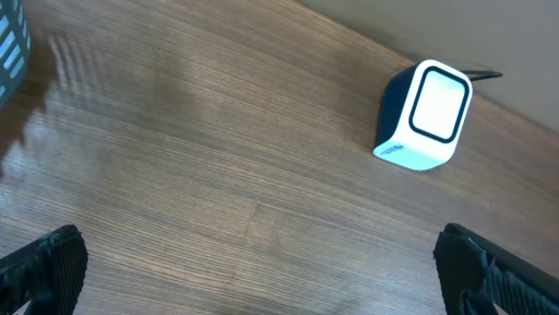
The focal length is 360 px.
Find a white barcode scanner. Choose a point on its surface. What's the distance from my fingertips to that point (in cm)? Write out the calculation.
Where the fingertips would meet: pixel (259, 245), depth ~ 9.5 cm
White barcode scanner: pixel (428, 94), depth ~ 42.8 cm
Forward = object depth - fingertip depth = 42.8 - 9.5 = 33.3 cm
Right of the fingertips ~ 20.1 cm
Down from the fingertips ~ -6.4 cm
Distance = sqrt(forward**2 + right**2 + down**2) = sqrt(33.3**2 + 20.1**2 + (-6.4)**2) = 39.4 cm
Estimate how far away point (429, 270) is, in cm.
45.2
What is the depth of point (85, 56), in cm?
38.8
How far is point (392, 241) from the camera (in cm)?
44.6
